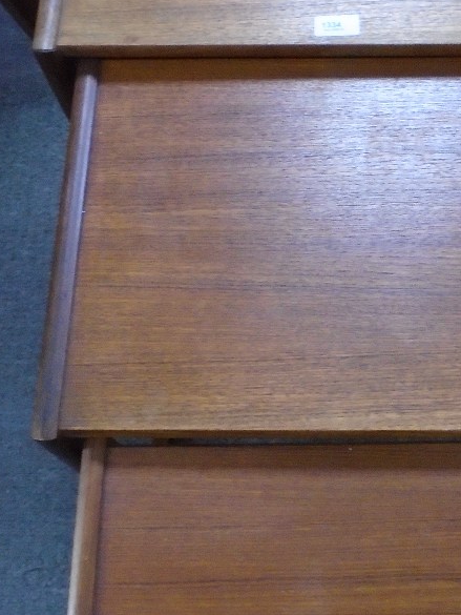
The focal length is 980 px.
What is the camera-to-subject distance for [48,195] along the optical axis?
1420 millimetres

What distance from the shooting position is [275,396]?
0.86m

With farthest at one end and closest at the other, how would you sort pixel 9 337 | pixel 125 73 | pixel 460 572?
pixel 9 337
pixel 125 73
pixel 460 572

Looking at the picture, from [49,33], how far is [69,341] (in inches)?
12.3

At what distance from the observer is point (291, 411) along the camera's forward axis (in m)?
0.86

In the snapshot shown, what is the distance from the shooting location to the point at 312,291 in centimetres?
89

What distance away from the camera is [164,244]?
0.93 meters

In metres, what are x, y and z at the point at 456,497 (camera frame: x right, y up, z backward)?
(0.20, -0.17, -0.86)

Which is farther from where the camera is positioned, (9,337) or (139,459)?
(9,337)

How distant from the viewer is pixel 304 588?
2.81 ft

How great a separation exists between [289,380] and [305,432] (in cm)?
5

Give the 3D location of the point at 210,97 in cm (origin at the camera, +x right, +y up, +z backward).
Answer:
(-2, 21, -97)

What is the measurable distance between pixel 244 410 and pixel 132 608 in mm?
191

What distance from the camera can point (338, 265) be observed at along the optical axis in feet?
2.94

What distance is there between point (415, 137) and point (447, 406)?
26 centimetres

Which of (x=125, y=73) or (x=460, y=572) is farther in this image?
(x=125, y=73)

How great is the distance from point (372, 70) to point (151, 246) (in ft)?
0.91

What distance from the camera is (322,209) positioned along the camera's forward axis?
915 millimetres

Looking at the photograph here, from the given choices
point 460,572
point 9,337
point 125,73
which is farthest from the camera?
point 9,337

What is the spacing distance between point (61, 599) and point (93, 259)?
50 centimetres

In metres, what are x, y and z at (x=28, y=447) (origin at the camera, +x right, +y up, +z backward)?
(-0.26, -0.18, -1.31)

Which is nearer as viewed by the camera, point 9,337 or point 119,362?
point 119,362

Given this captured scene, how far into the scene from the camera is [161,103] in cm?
98
